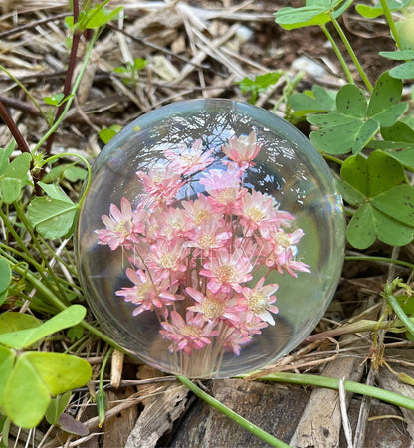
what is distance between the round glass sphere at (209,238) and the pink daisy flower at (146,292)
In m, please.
around 0.022 m

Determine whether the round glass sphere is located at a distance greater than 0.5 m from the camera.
nope

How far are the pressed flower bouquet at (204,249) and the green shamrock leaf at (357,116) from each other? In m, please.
around 0.080 m

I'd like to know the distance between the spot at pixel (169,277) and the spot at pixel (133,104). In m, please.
around 0.139 m

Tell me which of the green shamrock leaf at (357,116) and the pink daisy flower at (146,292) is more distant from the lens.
the green shamrock leaf

